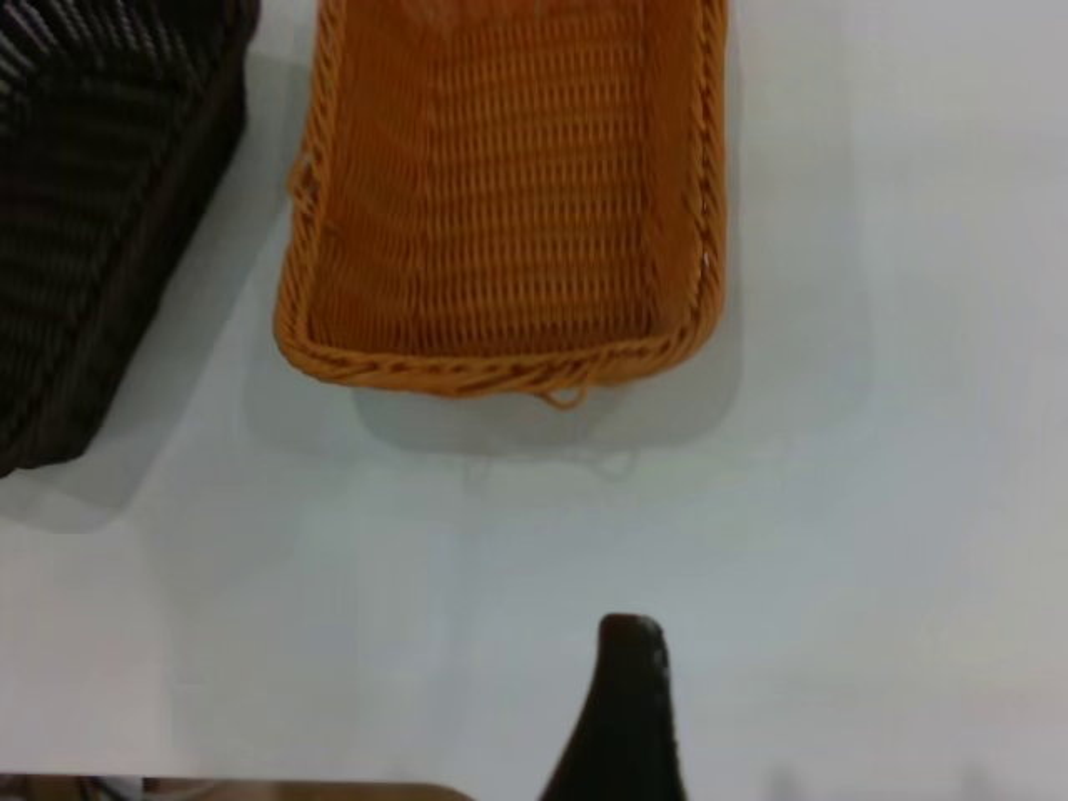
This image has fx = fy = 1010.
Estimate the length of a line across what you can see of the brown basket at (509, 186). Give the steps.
Physical span: about 19.6 cm
Opposite edges: (295, 200), (727, 204)
Apparent span = sqrt((727 - 295)^2 + (204 - 200)^2) = 432 px
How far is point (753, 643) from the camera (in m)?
0.44
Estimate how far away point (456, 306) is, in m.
0.52
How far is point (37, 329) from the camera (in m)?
0.56
